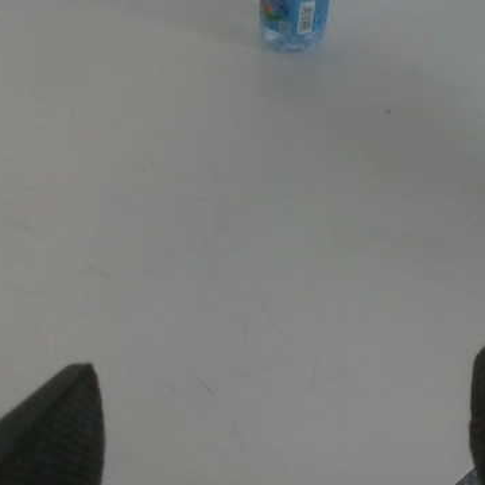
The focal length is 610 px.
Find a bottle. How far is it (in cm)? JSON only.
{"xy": [282, 26], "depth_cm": 54.2}
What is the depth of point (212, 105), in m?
0.532
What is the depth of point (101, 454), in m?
0.116
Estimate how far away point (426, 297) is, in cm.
43.2
